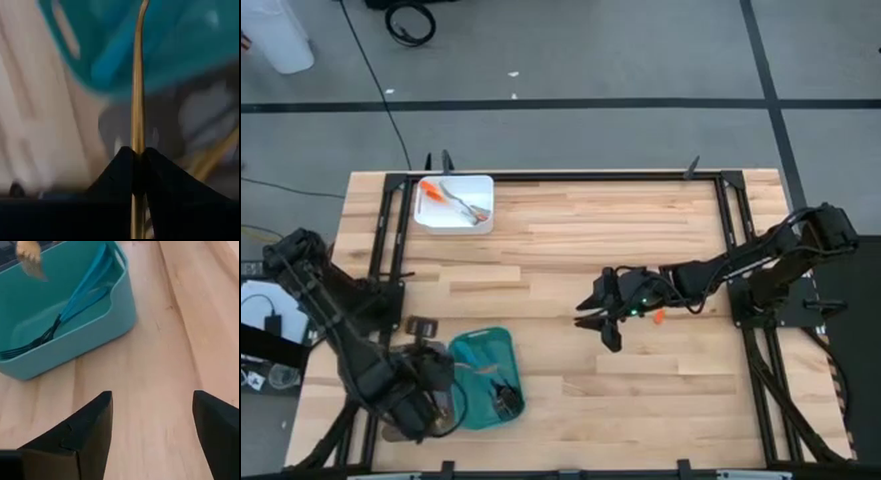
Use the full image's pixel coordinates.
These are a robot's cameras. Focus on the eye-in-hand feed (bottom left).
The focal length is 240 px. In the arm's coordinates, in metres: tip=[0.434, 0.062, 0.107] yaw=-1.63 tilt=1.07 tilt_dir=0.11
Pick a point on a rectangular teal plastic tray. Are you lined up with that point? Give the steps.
Rectangular teal plastic tray: at (113, 304)
Where the gripper would land if it went straight down: (188, 467)
Gap right in the picture: about -0.049 m
Gap up in the picture: about 0.145 m
Picture right, in the arm's axes = (cos(yaw), sin(yaw)) = (cos(-1.63), sin(-1.63)) = (-0.059, -0.998)
Picture up, in the arm's axes = (-sin(yaw), cos(yaw)) = (0.998, -0.059)
Move = gap right * picture right + gap up * picture up = -0.049 * (-0.059, -0.998) + 0.145 * (0.998, -0.059) = (0.148, 0.040) m
Target = tip + move = (0.434, 0.062) + (0.148, 0.040) = (0.582, 0.102) m
Distance to move = sqrt(0.148^2 + 0.040^2) = 0.153 m
Lined up (within 0.02 m)? 0.153 >= 0.02, so no
